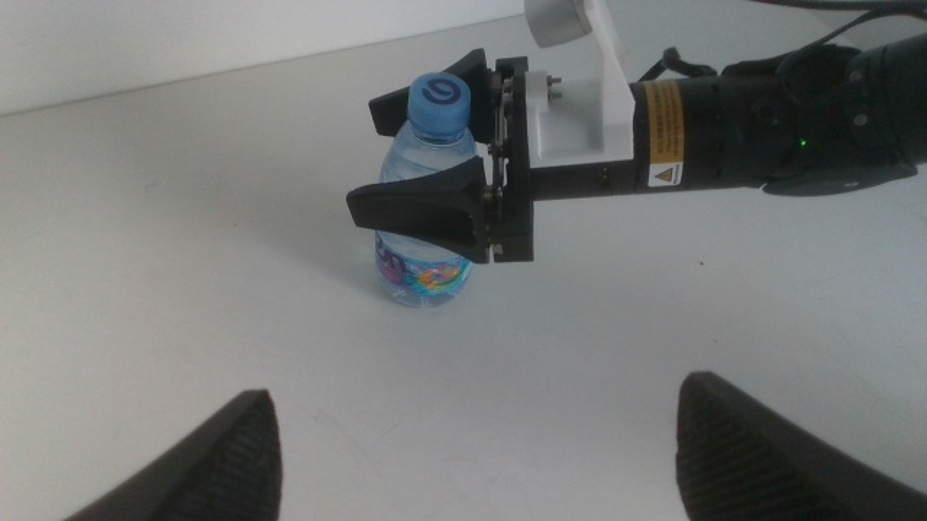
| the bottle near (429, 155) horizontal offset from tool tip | Left: 21 millimetres |
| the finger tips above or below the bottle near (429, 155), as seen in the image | Below |
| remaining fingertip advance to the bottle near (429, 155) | 238 millimetres |
